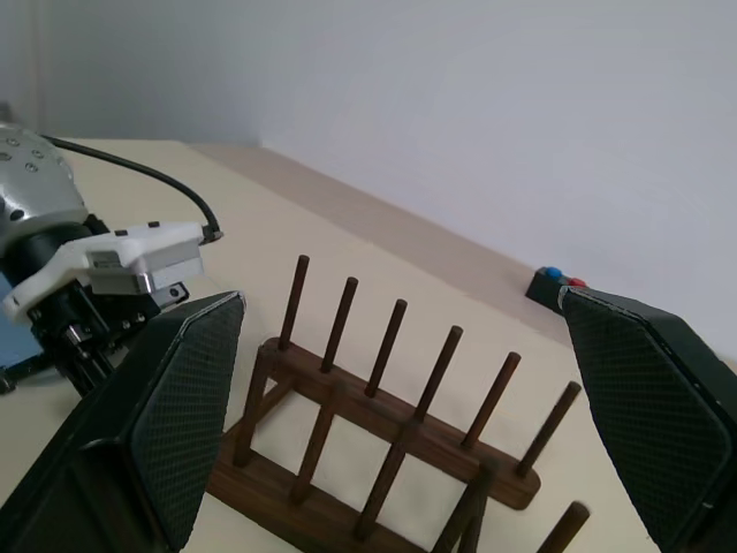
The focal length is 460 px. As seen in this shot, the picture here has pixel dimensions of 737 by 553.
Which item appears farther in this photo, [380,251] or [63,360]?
[380,251]

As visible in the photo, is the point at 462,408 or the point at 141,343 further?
the point at 462,408

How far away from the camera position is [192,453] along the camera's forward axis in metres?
0.07

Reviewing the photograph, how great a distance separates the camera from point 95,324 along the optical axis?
0.22 m

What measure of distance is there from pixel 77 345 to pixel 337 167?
71.2cm

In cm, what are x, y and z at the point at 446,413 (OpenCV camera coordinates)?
(6.1, 10.2, 33.9)

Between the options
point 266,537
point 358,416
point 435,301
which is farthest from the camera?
point 435,301

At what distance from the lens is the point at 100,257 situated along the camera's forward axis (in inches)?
7.78

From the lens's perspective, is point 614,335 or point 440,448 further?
point 440,448

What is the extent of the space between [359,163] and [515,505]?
68.9cm

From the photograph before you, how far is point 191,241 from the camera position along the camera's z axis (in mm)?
215

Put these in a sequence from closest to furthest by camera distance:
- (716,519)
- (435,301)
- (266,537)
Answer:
(716,519) < (266,537) < (435,301)

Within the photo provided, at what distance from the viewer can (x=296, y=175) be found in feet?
2.77

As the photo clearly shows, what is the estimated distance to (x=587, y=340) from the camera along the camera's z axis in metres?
0.09

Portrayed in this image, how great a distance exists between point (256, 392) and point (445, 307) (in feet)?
1.02

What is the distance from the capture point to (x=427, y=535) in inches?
9.42

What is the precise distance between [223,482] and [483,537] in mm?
145

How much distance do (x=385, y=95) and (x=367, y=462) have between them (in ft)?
2.23

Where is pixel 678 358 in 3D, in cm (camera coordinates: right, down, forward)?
(4.7, 1.2, 6.7)

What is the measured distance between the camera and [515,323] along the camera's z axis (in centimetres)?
52.7

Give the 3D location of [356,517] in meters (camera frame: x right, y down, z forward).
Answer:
(-0.004, 0.125, 0.234)

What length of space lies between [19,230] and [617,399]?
26.0 centimetres

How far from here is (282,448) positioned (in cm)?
26.7
